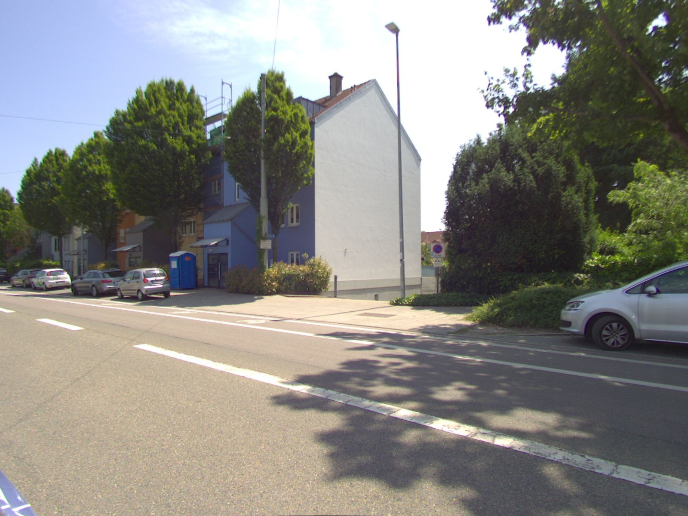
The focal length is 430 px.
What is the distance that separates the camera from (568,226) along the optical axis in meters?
14.2

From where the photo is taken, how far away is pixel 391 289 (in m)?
29.4

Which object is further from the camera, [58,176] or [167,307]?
[58,176]

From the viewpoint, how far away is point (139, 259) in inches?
1251

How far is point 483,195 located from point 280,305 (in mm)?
8688

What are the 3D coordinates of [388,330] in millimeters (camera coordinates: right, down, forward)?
(1091, 1725, 10528)

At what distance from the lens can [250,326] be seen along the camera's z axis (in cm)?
1086

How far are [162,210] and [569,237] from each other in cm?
2253

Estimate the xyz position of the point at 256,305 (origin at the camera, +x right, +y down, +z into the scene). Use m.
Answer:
(-3.63, 1.92, 17.74)

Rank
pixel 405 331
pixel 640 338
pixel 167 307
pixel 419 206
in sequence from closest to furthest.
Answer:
pixel 640 338 → pixel 405 331 → pixel 167 307 → pixel 419 206

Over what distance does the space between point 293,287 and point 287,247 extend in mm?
3991

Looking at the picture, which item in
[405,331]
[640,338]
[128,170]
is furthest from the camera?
[128,170]

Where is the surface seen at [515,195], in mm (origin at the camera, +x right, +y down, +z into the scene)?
(5704, -2024, 14528)

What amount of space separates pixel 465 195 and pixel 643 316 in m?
8.72

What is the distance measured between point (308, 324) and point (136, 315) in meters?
5.90

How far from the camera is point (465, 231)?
1597 cm

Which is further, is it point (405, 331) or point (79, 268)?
point (79, 268)

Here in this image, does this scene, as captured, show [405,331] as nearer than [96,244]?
Yes

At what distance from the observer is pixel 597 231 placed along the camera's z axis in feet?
51.8

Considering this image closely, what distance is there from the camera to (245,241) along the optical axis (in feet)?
82.8

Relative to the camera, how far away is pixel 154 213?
89.1 ft

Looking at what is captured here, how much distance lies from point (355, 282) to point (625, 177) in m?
15.8

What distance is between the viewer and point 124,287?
2126cm
